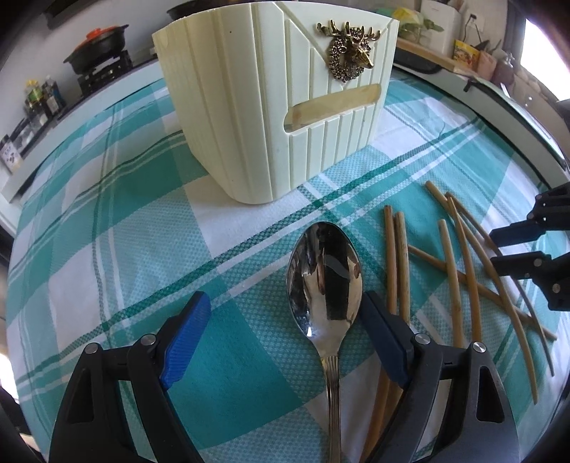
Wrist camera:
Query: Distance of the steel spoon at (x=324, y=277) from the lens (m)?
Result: 0.101 m
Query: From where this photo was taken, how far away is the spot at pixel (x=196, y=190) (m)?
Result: 0.161 m
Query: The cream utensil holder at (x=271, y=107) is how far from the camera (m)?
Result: 0.093 m
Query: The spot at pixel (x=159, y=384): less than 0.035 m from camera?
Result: nope
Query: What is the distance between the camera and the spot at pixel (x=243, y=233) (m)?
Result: 0.139 m
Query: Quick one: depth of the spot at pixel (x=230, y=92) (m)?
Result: 0.080 m
